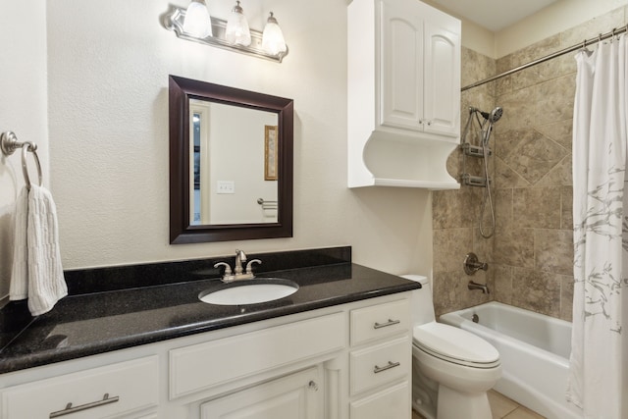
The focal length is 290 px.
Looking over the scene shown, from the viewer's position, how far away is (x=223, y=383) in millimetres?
885

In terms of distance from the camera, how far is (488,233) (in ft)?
8.01

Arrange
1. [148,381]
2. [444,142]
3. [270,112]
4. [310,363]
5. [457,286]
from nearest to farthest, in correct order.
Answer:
[148,381]
[310,363]
[270,112]
[444,142]
[457,286]

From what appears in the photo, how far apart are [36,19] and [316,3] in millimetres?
1266

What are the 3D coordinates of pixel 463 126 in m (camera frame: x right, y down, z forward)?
(1.22, -0.68, 2.34)

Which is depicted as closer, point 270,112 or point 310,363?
point 310,363

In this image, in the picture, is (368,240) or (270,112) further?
(368,240)

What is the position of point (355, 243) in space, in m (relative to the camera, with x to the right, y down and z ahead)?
(0.26, 0.21, 1.78)

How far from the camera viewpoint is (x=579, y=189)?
1.55m

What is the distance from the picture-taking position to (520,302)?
7.65ft

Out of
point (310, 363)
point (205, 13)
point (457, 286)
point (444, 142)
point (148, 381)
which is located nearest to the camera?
point (148, 381)

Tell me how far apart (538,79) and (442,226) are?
53.8 inches

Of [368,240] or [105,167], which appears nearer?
[105,167]

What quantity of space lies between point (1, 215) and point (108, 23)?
2.84 feet

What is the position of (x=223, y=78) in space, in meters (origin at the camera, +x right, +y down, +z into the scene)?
(-0.44, -0.63, 1.38)

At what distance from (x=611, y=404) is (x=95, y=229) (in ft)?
8.20

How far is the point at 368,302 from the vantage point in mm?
1163

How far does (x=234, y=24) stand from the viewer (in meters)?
1.31

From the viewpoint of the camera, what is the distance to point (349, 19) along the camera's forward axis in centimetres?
169

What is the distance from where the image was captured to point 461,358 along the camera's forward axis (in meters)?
1.43

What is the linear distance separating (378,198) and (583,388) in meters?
1.45

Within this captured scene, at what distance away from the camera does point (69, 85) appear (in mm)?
1107

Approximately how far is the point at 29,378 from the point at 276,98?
1.36m
